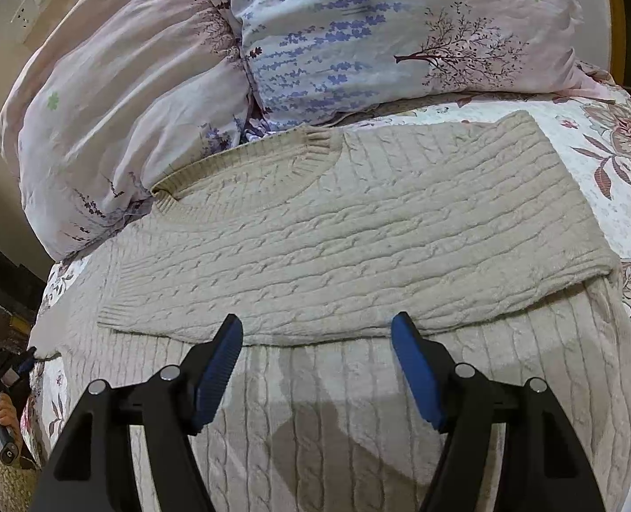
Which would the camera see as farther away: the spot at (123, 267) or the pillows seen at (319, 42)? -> The spot at (123, 267).
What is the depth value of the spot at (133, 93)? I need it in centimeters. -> 19 centimeters.
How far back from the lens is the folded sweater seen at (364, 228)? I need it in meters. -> 0.17 meters.
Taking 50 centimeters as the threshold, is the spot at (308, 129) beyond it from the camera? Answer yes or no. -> No.
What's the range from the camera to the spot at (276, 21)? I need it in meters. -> 0.18 meters.
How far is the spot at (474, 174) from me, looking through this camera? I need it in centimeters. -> 15 centimeters.
